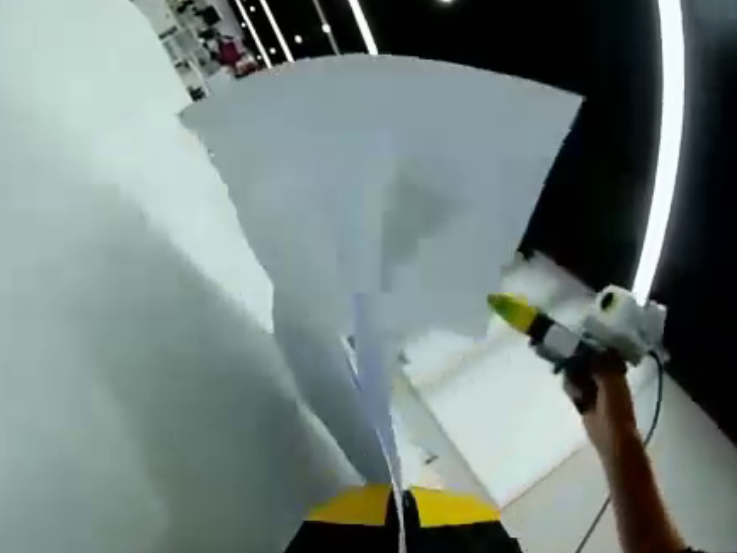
Query: Of the two, the point at (131, 514) and the point at (407, 378), which is closest to the camera?
Result: The point at (131, 514).
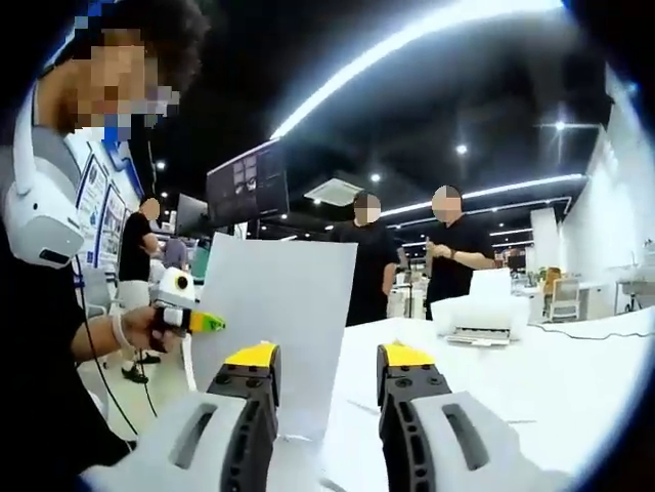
Query: Of the two, the point at (319, 93) and the point at (345, 175), which is closest to the camera?
Result: The point at (319, 93).
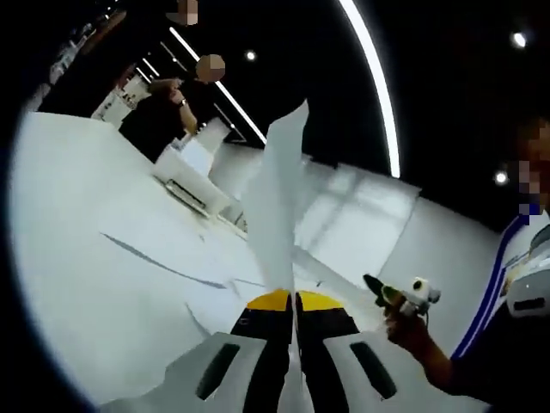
Query: Of the two, the point at (416, 212) and the point at (210, 144), which is closest to the camera?
Result: The point at (416, 212).
